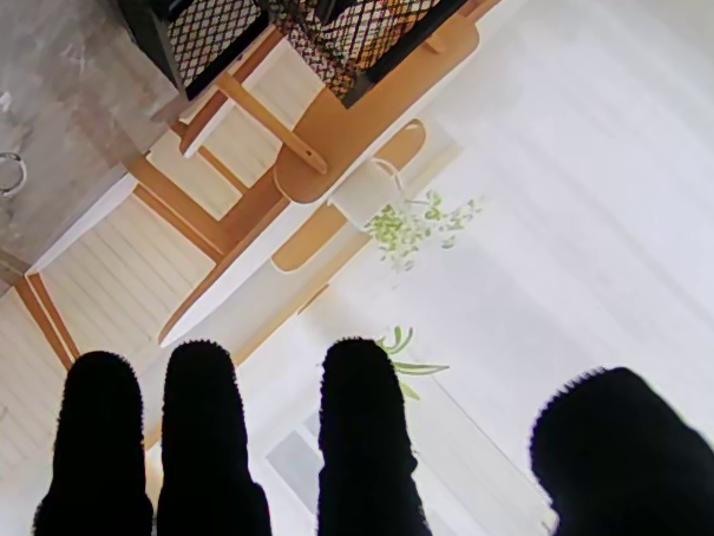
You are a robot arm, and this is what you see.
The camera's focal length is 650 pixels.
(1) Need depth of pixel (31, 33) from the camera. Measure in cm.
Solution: About 22.1 centimeters.
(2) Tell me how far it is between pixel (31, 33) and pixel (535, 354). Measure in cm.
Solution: It's about 38.2 centimeters.
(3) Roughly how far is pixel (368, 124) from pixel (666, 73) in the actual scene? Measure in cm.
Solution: Somewhere around 20.3 centimeters.
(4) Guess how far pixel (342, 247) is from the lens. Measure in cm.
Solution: Maybe 49.7 centimeters.
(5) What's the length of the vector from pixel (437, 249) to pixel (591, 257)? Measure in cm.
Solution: It comes to 10.3 centimeters.
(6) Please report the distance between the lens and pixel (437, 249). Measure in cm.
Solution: About 48.9 centimeters from the camera.
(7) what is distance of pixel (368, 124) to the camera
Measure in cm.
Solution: Approximately 49.8 centimeters.
